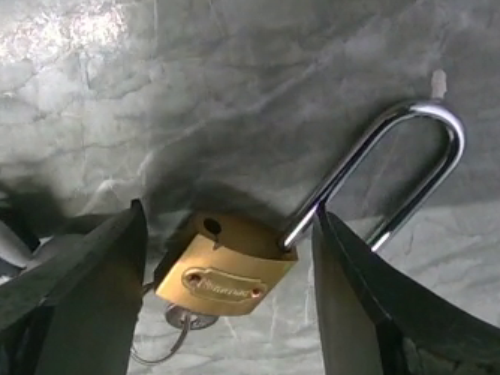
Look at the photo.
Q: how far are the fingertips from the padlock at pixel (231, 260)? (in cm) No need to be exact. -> ~1 cm.
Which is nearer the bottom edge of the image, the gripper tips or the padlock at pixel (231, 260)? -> The padlock at pixel (231, 260).
